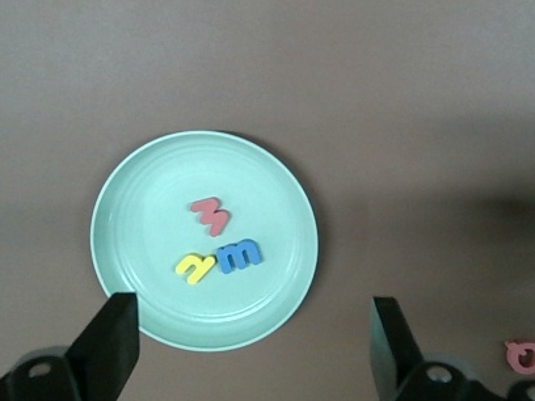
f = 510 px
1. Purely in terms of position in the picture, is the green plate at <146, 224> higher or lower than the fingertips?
higher
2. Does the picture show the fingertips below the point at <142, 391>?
no
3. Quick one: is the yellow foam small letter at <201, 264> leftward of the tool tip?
yes
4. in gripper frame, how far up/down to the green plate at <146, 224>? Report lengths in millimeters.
43mm down
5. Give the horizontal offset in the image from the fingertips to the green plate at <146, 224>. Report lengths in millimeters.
118mm left
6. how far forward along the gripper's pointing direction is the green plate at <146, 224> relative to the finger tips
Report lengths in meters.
0.296m
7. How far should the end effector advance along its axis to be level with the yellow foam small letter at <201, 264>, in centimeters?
29.0cm
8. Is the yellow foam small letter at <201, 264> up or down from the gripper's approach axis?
down
